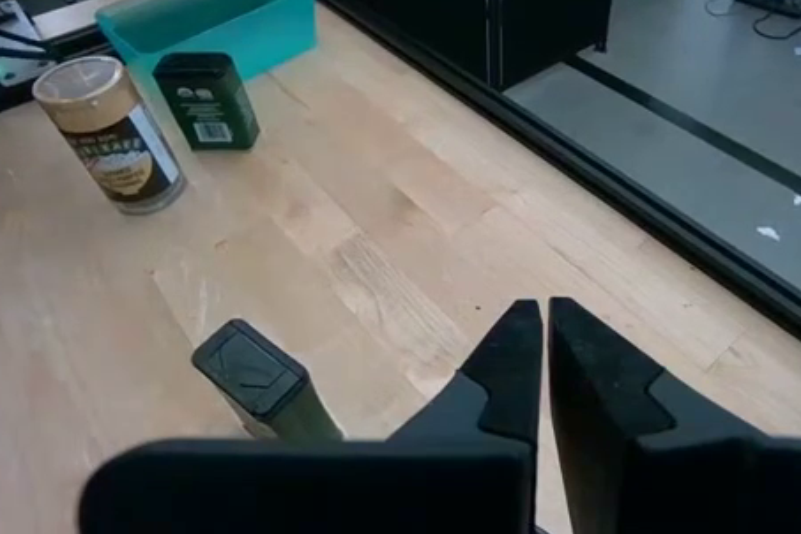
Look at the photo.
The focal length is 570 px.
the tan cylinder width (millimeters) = 57
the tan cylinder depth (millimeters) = 393
